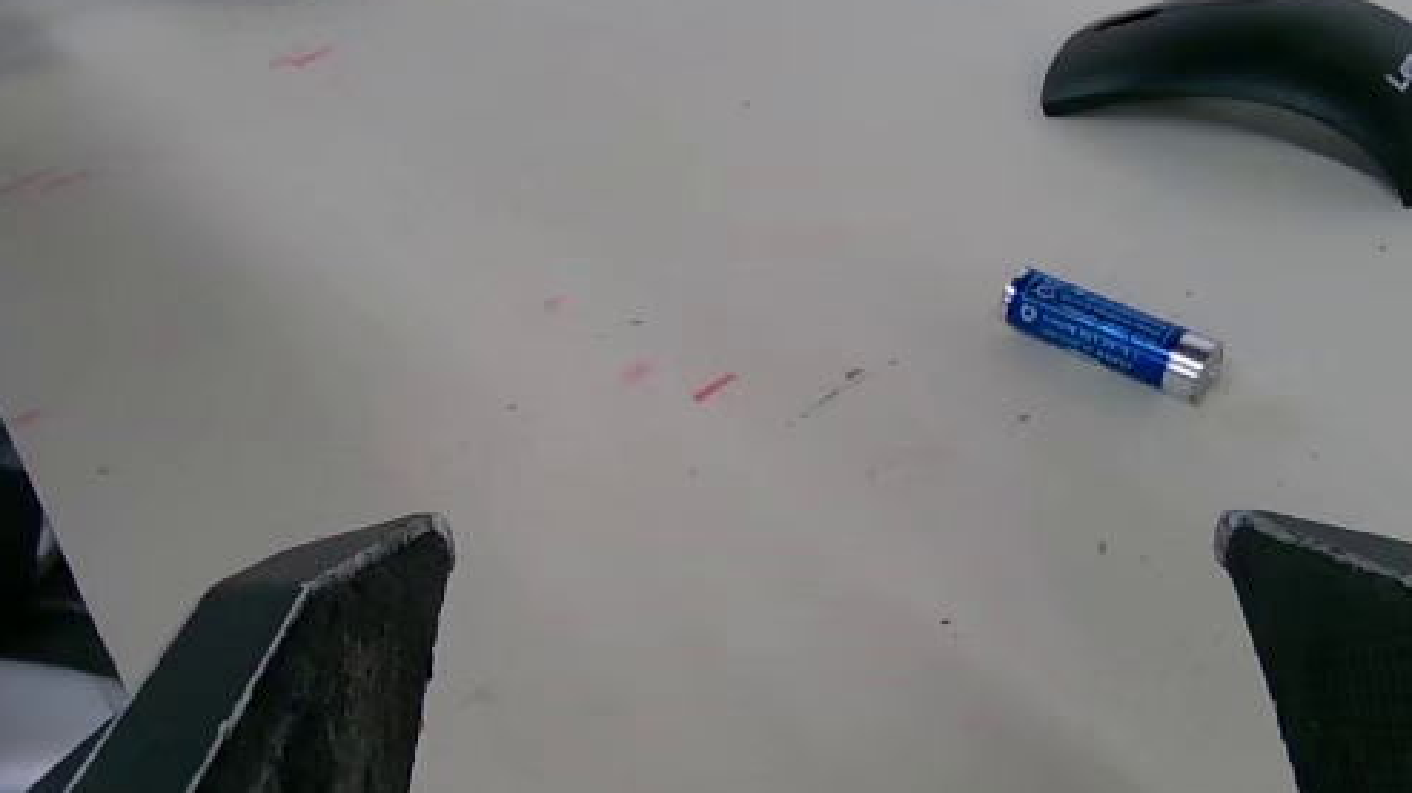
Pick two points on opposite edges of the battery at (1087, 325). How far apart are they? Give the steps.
True span ≈ 4.8 cm
Edges: (1007, 293), (1215, 376)
Span in pixels = √((1215 - 1007)² + (376 - 293)²) = 224 px
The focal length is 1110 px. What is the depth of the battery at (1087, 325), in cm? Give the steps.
Distance from the camera = focal length × true span / span in pixels = 1110 × 4.8 / 224 = 23.8 cm
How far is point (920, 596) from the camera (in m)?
0.21
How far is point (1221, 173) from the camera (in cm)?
28.0
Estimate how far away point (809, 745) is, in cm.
19.5
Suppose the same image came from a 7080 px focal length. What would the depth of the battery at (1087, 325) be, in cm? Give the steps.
Distance from the camera = focal length × true span / span in pixels = 7080 × 4.8 / 224 = 151.7 cm
